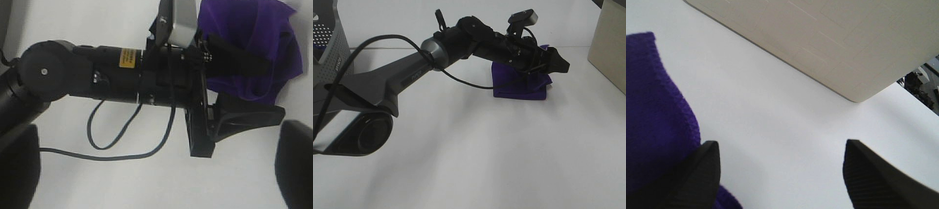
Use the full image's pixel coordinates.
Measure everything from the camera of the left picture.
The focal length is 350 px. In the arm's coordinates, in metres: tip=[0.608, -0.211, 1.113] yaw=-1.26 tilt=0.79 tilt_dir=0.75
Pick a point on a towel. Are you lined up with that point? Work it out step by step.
Towel: pixel (252, 37)
Where the gripper would land if it went straight down: (264, 170)
Gap right in the image ≈ 0.005 m (as if seen from straight overhead; perspective puts the point's pixel left of the landing spot)
Gap up in the image ≈ 0.171 m
Image right, in the arm's axes = (cos(yaw), sin(yaw)) = (cos(-1.26), sin(-1.26)) = (0.306, -0.952)
Image up, in the arm's axes = (-sin(yaw), cos(yaw)) = (0.952, 0.306)
Move = gap right · image right + gap up · image up = 0.005 · (0.306, -0.952) + 0.171 · (0.952, 0.306) = (0.164, 0.048) m
Goal = tip + move = (0.608, -0.211) + (0.164, 0.048) = (0.772, -0.163) m
Length of the move = √(0.164² + 0.048²) = 0.171 m
Lined up (within 0.02 m)? 0.171 ≥ 0.02, so no
